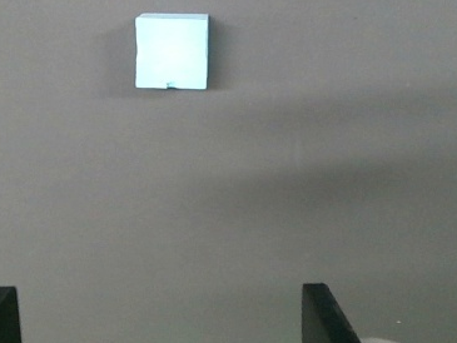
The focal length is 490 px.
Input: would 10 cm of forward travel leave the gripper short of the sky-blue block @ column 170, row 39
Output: Yes
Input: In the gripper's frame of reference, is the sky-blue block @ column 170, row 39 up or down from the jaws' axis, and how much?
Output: Up 11.9 cm
